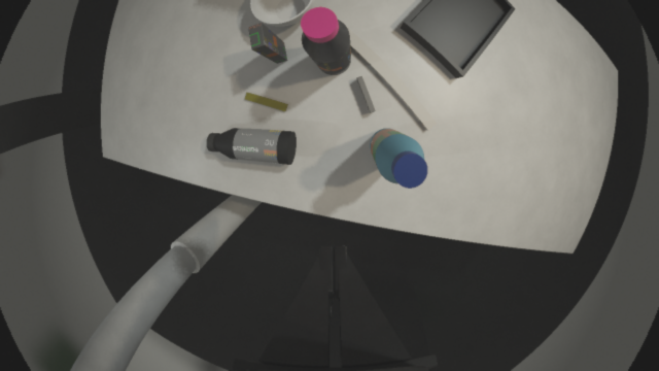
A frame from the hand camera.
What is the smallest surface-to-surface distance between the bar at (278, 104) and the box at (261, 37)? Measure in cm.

5.3 cm

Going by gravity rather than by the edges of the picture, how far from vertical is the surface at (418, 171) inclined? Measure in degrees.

90°

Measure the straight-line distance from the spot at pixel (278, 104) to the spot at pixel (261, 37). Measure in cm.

11.3 cm

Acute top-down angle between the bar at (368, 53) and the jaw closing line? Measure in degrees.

47°

